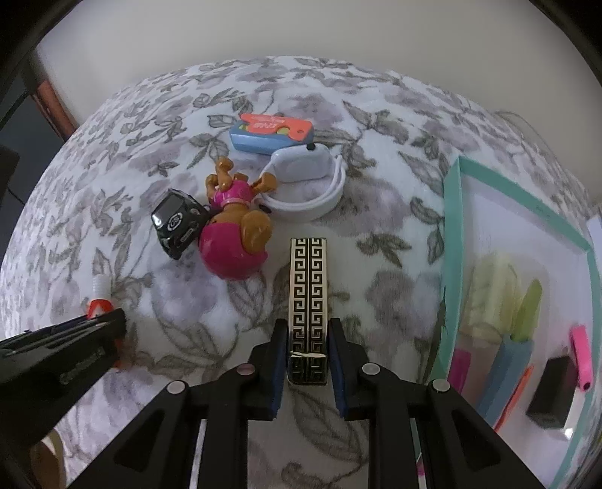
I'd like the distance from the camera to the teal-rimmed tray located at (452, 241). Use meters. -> Roughly 0.123 m.
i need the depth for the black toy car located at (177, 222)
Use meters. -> About 0.107 m from the camera.
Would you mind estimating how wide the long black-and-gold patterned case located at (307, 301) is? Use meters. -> I'd put it at 0.020 m.
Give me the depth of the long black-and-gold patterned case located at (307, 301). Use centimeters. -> Somewhere near 11.6 cm.
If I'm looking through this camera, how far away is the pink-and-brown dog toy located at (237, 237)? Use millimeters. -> The depth is 109 mm.
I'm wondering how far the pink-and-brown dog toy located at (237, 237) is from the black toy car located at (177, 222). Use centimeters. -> 3.5 cm
